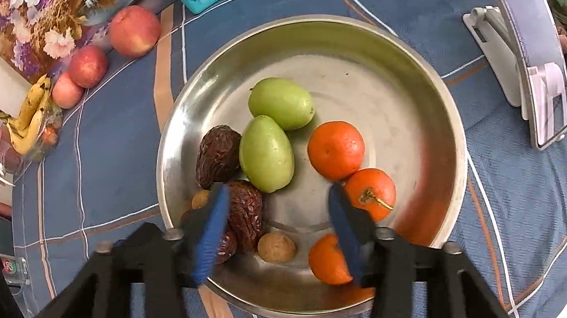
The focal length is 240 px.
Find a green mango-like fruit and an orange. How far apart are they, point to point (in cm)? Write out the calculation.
Green mango-like fruit: pixel (265, 151), depth ~ 15.2 cm
Orange: pixel (335, 146), depth ~ 14.6 cm
Difference in the image plane ~ 4.4 cm
Depth difference = 15.2 - 14.6 = 0.6 cm
Distance = sqrt(difference in the image plane**2 + depth difference**2) = sqrt(4.4**2 + 0.6**2) = 4.4 cm
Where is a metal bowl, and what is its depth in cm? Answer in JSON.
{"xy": [363, 79], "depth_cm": 18.7}
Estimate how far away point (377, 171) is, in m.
0.14
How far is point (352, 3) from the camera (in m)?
0.22
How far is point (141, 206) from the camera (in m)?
0.21
